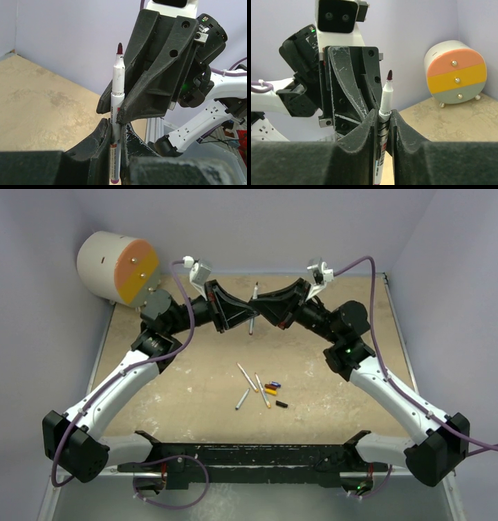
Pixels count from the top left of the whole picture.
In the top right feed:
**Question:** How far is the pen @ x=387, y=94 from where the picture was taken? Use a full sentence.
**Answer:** Seen from the camera, the pen @ x=387, y=94 lies at a depth of 4.8 in.

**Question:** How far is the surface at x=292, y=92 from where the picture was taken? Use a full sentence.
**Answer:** Seen from the camera, the surface at x=292, y=92 lies at a depth of 11.6 in.

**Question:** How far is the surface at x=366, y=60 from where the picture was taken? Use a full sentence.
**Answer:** Seen from the camera, the surface at x=366, y=60 lies at a depth of 7.5 in.

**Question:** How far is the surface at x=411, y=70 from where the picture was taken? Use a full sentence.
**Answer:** Seen from the camera, the surface at x=411, y=70 lies at a depth of 31.7 in.

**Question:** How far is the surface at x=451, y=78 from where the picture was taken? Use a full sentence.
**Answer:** Seen from the camera, the surface at x=451, y=78 lies at a depth of 25.5 in.

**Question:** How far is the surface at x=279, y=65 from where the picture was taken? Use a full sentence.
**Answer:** Seen from the camera, the surface at x=279, y=65 lies at a depth of 26.5 in.

